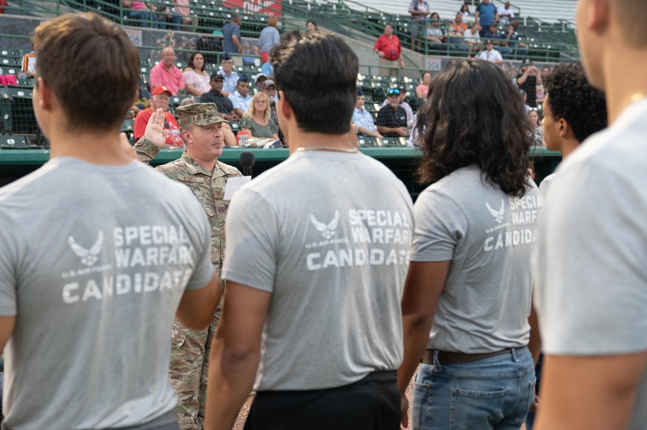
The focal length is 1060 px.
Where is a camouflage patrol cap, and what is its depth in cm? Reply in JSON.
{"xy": [198, 114], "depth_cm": 460.6}
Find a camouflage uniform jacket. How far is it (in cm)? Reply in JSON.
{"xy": [200, 189], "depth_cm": 439.9}
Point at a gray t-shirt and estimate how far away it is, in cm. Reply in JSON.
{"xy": [323, 266], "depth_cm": 240.9}
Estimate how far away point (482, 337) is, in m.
2.72
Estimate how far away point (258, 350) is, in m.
2.43
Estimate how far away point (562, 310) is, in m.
1.76
